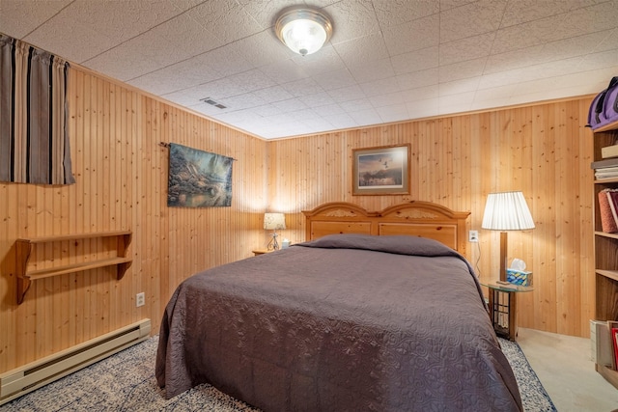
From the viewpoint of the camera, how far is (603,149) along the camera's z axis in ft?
6.07

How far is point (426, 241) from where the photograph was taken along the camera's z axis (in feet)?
8.96

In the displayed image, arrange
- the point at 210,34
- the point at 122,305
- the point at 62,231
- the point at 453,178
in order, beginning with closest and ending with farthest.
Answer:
the point at 210,34 < the point at 62,231 < the point at 122,305 < the point at 453,178

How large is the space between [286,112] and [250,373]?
8.41 ft

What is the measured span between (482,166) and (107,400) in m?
3.87

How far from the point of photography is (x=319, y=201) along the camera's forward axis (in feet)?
12.8

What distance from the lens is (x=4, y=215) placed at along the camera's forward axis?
176 cm

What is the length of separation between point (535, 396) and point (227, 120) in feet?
12.3

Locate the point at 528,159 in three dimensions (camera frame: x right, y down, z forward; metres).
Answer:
(2.30, -0.49, 2.82)

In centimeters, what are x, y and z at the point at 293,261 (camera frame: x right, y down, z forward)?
(-14, 48, 231)

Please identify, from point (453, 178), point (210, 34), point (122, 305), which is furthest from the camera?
point (453, 178)

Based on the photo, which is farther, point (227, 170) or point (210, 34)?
point (227, 170)

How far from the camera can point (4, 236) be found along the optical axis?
1.76 meters

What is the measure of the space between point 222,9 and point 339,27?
2.24 feet

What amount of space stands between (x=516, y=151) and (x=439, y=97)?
3.45 feet

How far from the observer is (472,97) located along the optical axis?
2684 millimetres

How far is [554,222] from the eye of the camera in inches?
107

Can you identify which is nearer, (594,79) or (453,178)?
(594,79)

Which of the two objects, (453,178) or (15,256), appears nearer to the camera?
(15,256)

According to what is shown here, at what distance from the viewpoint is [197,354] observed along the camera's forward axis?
1724mm

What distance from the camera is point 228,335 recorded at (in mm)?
1587

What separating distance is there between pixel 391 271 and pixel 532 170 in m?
2.10

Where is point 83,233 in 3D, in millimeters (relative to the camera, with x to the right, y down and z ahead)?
(-1757, 218, 2092)
